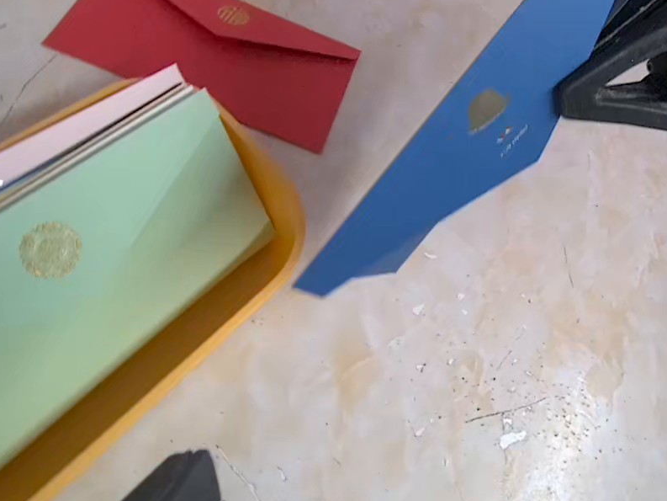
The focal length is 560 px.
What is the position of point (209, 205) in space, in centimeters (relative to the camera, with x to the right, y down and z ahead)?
(-7.4, -2.9, 37.2)

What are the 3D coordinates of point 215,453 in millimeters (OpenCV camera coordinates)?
(-66, 111, 376)

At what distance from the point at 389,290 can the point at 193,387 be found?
5.59 inches

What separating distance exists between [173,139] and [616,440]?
0.367 metres

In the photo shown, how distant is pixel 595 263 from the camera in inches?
18.12

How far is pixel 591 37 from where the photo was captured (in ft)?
0.704

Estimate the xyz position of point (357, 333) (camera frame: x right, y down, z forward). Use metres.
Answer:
(0.021, 0.053, 0.412)

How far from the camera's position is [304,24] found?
19.74 inches

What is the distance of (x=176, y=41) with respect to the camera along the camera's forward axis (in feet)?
1.546

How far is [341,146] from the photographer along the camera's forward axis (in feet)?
1.518

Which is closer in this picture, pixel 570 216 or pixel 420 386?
pixel 420 386

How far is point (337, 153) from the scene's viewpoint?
45.9cm

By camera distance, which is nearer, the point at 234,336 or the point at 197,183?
the point at 197,183

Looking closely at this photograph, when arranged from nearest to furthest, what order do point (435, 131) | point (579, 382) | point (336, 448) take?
point (435, 131) < point (336, 448) < point (579, 382)

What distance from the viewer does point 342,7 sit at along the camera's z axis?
20.28 inches

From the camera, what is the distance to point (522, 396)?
1.355 feet

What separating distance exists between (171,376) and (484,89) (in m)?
0.213

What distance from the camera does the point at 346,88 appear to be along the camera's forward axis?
482mm

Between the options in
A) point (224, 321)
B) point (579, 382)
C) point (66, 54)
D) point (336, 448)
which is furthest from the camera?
point (66, 54)

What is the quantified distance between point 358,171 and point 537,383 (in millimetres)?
205

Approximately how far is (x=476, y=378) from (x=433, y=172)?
0.218 m

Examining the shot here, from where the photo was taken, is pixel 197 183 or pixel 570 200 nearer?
pixel 197 183

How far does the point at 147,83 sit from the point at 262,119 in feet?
0.363
